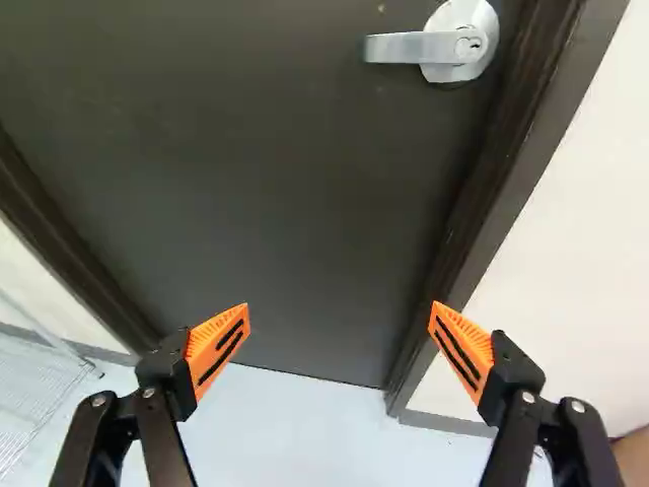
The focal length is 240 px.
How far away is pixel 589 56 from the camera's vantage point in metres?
0.192

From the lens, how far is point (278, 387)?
0.887 metres

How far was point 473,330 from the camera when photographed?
0.144 meters

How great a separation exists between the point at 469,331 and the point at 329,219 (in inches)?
12.83

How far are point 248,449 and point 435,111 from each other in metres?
0.981

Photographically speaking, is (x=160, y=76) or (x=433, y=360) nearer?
(x=160, y=76)

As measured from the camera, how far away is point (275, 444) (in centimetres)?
74.9

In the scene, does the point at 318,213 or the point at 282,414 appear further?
the point at 282,414

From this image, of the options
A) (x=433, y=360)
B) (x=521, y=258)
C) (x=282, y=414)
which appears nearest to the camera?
(x=521, y=258)

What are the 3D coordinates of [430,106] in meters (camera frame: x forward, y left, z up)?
(0.303, -0.123, 0.188)

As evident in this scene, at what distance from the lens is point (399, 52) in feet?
0.836

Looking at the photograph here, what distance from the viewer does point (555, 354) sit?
0.492 meters

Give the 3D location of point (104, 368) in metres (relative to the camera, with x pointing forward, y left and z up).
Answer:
(0.912, 0.888, -0.446)

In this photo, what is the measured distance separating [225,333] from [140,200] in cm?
47.5

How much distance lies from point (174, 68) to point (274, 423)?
0.945 metres

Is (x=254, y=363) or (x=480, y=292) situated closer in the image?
(x=480, y=292)

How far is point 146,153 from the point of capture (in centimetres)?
40.6

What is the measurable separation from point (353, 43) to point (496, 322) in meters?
0.512

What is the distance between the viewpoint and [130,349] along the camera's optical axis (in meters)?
0.792

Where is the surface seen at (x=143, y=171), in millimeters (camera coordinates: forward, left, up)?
(430, 342, 148)

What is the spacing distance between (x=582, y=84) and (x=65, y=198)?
0.847 m

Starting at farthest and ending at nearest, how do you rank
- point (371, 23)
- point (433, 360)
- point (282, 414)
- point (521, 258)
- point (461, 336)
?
point (282, 414), point (433, 360), point (521, 258), point (371, 23), point (461, 336)

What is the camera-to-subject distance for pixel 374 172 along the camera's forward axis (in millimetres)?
368
